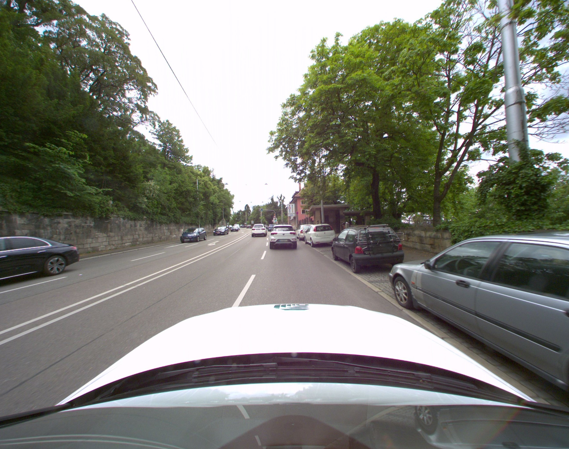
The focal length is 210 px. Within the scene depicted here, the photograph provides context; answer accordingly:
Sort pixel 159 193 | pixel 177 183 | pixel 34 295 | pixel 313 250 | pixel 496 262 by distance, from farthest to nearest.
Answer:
pixel 177 183 > pixel 159 193 > pixel 313 250 > pixel 34 295 > pixel 496 262

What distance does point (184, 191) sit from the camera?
25911 millimetres

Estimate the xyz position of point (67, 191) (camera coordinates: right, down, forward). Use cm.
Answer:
(-1182, -169, 1140)

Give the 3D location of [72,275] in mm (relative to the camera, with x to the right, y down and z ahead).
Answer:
(-7645, 1811, 7519)

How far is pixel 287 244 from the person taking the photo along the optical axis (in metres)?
12.8

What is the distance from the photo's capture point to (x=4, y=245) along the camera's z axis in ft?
23.4

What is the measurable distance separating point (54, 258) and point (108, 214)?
8.35 m

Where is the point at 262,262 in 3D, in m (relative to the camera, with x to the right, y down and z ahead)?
(-1.07, 1.61, 8.78)

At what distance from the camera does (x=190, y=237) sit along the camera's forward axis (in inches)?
844

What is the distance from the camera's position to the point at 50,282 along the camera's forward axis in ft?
21.3

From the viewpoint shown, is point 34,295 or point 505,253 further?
point 34,295

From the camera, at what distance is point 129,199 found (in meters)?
17.6

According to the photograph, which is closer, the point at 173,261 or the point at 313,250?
the point at 173,261

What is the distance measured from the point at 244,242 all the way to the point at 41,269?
510 inches

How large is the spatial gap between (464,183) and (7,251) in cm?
1696

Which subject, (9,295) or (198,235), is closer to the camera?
(9,295)

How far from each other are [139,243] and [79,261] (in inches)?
424

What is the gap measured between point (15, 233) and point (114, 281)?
7.96 metres

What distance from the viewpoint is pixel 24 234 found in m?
9.82

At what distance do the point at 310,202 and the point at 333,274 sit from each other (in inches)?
998

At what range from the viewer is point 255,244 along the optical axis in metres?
17.4

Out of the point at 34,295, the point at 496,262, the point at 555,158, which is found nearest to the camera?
the point at 496,262

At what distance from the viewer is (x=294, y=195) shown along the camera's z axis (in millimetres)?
50515
